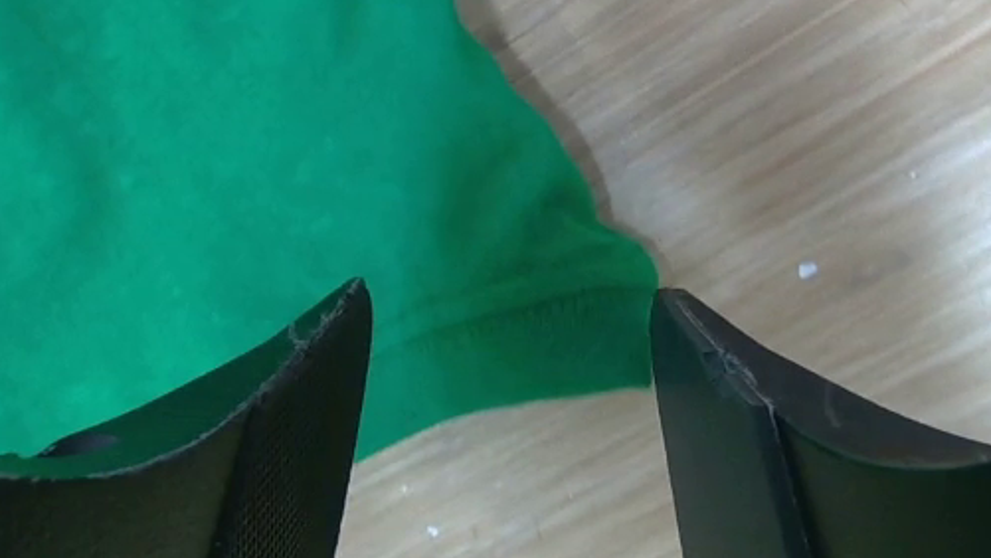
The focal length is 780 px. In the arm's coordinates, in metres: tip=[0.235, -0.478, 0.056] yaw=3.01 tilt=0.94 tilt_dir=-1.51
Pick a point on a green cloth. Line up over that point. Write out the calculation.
Green cloth: at (200, 99)
Where the gripper would land: (528, 305)
Gap right in the picture ≈ -0.078 m
Gap up in the picture ≈ 0.045 m
Picture right, in the arm's axes = (cos(yaw), sin(yaw)) = (cos(3.01), sin(3.01)) = (-0.991, 0.131)
Picture up, in the arm's axes = (-sin(yaw), cos(yaw)) = (-0.131, -0.991)
Move = gap right × picture right + gap up × picture up = -0.078 × (-0.991, 0.131) + 0.045 × (-0.131, -0.991) = (0.071, -0.055) m
Target = tip + move = (0.235, -0.478) + (0.071, -0.055) = (0.306, -0.533) m
Length of the move = √(0.071² + (-0.055)²) = 0.090 m
Lined up to begin with (within 0.02 m)? 0.090 ≥ 0.02, so no
